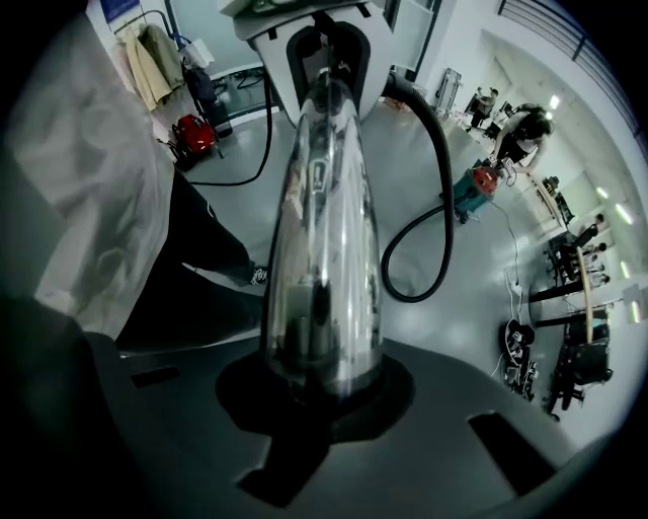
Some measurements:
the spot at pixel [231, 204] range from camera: 1092mm
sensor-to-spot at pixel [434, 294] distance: 888mm
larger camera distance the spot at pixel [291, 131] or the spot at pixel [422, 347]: The spot at pixel [291, 131]
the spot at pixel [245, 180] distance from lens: 1159mm
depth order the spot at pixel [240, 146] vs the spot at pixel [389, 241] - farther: The spot at pixel [240, 146]
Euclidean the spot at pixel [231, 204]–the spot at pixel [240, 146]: 840mm
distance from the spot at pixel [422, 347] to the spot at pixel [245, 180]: 1790mm
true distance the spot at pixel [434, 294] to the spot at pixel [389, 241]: 488mm
